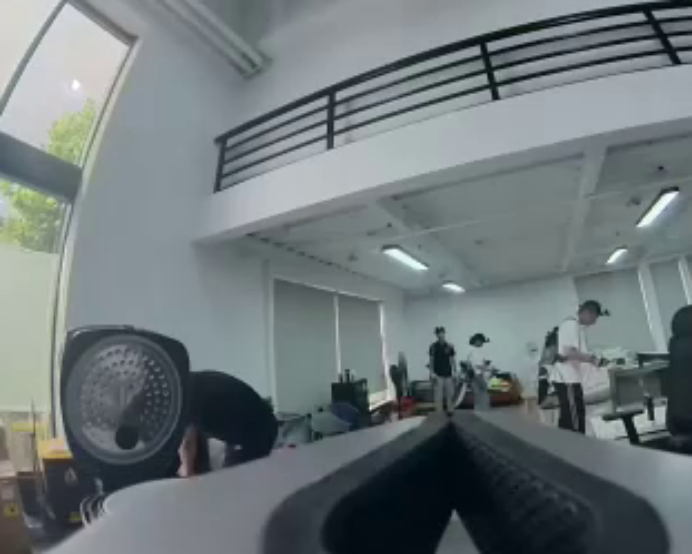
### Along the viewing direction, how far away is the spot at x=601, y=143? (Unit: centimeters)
Somewhere near 166.0 centimeters.

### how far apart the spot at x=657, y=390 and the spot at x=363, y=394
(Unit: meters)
roughly 4.008 meters

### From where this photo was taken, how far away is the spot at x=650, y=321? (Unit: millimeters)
Maybe 4733 millimeters.

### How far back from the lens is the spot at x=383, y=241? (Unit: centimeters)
It's roughly 433.5 centimeters from the lens.

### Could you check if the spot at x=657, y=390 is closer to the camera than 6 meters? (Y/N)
Y.

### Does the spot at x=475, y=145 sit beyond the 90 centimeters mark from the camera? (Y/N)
Y.

